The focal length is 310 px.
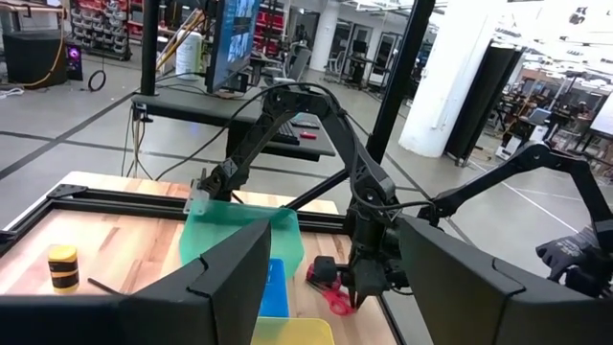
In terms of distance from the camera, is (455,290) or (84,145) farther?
(84,145)

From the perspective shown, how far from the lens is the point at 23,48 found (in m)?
3.533

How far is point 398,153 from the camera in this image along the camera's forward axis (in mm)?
4529

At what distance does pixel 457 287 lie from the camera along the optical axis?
7.3 centimetres

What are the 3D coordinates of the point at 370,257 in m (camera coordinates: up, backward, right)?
(-0.154, -0.586, 0.115)

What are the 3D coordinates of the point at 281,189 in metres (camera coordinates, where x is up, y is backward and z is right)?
(-0.122, -2.773, -0.250)

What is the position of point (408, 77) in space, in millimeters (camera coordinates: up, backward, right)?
(222, -697, 224)

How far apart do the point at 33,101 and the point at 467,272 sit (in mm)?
4622

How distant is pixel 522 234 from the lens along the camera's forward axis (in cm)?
302.8

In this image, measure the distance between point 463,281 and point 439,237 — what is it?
0.061 feet

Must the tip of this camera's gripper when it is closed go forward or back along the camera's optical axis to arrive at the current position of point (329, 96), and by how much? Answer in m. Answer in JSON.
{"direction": "forward", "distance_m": 0.453}

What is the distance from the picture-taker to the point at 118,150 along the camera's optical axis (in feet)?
9.347

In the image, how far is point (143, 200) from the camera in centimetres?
78.3

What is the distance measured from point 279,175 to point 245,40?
1844 mm

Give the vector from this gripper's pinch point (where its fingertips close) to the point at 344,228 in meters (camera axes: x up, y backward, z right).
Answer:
(-0.129, -0.763, 0.088)

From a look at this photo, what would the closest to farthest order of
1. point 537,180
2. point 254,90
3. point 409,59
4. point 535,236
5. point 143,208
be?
point 409,59 < point 143,208 < point 254,90 < point 535,236 < point 537,180

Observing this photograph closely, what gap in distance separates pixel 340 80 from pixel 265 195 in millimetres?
4925

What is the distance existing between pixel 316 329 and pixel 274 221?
0.328 metres

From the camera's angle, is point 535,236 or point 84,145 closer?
point 84,145

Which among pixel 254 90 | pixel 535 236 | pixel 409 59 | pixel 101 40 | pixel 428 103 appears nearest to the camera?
pixel 409 59

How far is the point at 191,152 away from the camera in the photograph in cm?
313.0

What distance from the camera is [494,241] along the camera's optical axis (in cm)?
279.4

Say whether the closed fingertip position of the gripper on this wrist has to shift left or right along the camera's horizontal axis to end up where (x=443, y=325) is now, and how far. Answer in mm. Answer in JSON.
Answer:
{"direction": "right", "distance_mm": 25}

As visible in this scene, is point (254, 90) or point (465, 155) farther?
point (465, 155)

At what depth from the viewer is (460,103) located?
4380 millimetres

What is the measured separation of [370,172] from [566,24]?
5.785 metres

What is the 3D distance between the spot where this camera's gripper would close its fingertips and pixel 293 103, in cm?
50.1
